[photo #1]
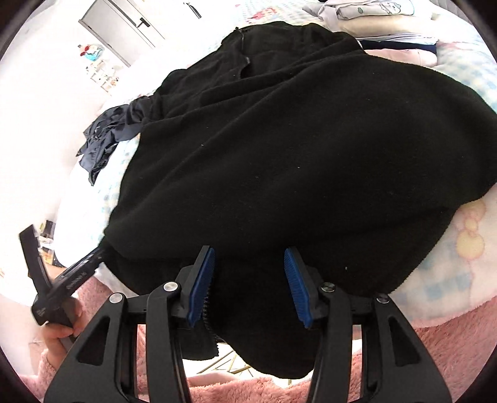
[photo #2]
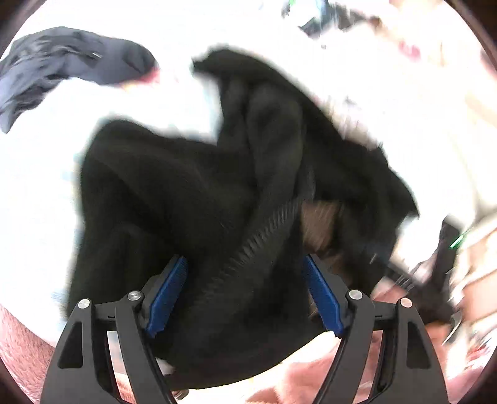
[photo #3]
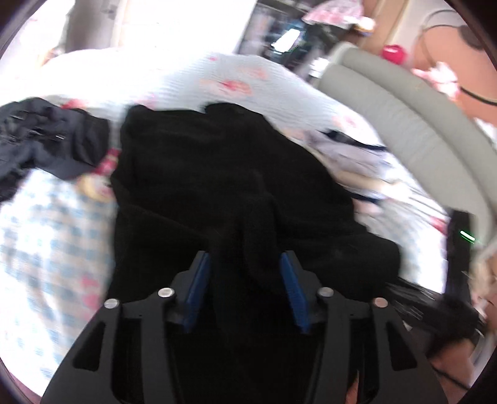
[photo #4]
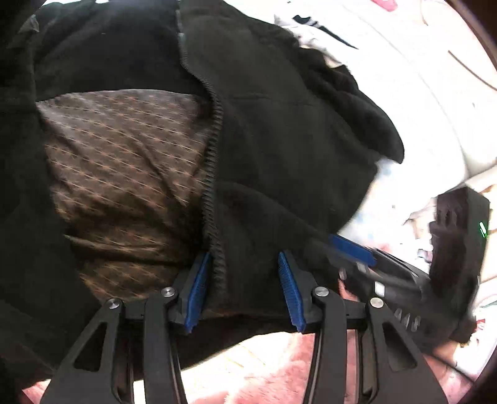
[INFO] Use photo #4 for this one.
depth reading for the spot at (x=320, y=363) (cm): 4
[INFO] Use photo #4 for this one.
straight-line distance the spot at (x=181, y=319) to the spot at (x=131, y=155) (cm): 10
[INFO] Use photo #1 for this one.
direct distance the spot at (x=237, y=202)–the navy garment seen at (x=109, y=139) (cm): 55
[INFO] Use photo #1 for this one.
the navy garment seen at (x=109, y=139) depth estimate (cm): 44
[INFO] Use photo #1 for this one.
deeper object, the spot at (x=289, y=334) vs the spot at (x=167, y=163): spot at (x=167, y=163)
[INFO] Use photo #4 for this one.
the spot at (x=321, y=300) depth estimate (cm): 7
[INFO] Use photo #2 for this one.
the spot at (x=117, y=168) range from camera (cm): 12
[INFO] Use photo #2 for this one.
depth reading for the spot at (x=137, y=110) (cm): 22
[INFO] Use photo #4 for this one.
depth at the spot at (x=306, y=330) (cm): 7
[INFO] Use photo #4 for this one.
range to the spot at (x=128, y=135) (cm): 11
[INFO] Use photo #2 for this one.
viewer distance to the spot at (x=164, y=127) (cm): 23
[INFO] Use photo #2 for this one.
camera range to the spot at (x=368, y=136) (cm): 39
